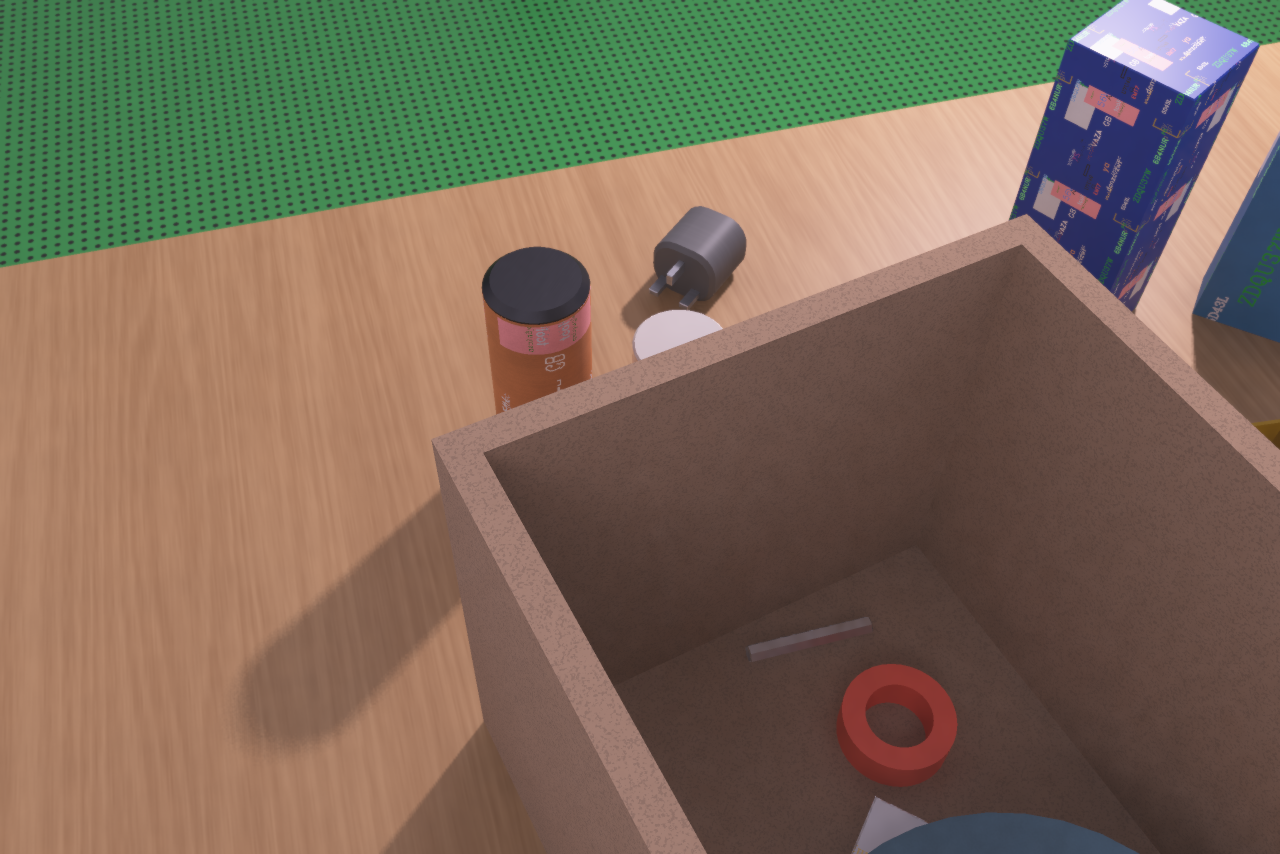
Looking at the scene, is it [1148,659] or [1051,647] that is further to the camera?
[1051,647]

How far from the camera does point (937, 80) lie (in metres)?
1.950

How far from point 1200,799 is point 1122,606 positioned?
87 mm

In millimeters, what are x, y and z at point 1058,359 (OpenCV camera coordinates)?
(169, -27, 492)

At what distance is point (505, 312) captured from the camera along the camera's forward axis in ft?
1.906

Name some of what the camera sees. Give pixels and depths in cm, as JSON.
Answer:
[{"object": "plug", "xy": [698, 255], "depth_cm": 74.2}]

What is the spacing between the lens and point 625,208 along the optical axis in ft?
2.715

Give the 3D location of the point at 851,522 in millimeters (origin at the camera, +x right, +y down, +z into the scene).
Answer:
(104, 47, 596)

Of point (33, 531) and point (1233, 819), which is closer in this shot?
point (1233, 819)

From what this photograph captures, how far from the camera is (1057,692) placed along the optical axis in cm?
58.2

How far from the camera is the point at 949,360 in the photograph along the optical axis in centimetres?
52.7

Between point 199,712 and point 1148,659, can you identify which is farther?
point 199,712

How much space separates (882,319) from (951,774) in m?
0.233

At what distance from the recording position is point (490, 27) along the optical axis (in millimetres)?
2021

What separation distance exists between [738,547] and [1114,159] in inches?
11.76

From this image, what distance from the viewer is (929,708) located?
577mm

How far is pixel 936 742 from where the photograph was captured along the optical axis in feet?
1.851

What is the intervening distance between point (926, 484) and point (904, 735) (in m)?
0.123
